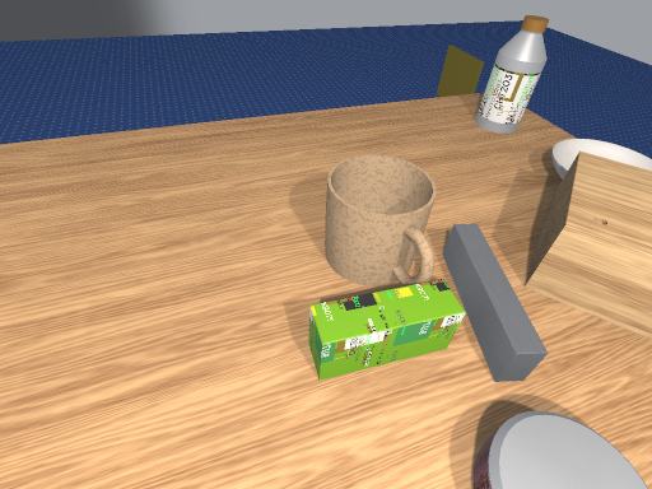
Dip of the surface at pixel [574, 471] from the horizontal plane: 0°
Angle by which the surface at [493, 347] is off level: 90°
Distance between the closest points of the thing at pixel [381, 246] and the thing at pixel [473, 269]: 2.9cm
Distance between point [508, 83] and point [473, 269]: 35.0cm
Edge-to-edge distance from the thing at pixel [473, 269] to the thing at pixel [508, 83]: 29.1cm
